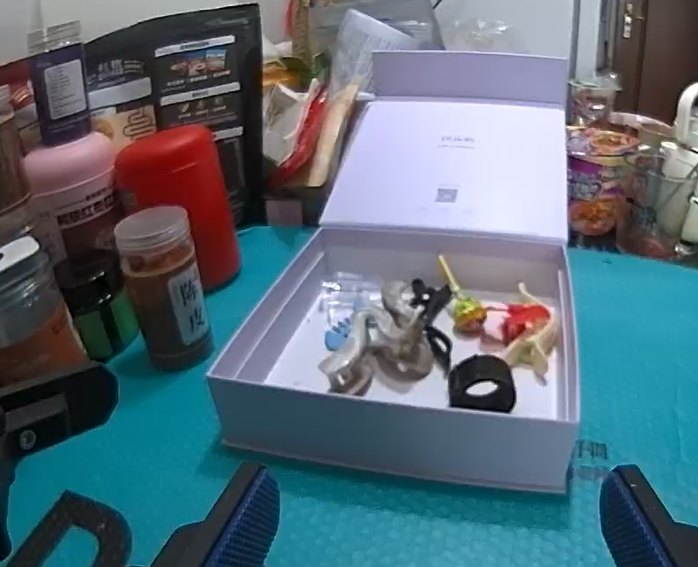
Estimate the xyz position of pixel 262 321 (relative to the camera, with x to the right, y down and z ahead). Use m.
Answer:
(-0.063, 0.027, 0.397)

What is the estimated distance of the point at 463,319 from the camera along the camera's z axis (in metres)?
0.42

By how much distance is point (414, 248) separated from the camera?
483mm

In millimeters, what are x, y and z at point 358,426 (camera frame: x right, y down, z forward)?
(4, 81, 304)

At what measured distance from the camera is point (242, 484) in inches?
4.27

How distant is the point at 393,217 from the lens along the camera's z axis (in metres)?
0.49

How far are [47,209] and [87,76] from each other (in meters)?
0.16

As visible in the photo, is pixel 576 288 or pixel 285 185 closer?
pixel 576 288

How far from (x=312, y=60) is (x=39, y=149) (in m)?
0.47

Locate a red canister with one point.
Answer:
(183,196)

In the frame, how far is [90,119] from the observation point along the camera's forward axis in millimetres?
490

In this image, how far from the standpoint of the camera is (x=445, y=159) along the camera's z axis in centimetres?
52.7

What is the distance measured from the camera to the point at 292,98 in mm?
630

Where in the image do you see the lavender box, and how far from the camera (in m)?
(399, 438), 0.299 m

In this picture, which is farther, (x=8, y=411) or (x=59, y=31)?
(x=59, y=31)

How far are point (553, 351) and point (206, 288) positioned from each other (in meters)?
0.33

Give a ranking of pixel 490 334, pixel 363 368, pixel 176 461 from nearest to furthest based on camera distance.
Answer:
pixel 176 461 → pixel 363 368 → pixel 490 334

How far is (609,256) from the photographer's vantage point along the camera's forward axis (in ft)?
1.66

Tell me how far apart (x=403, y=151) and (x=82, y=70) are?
13.41 inches
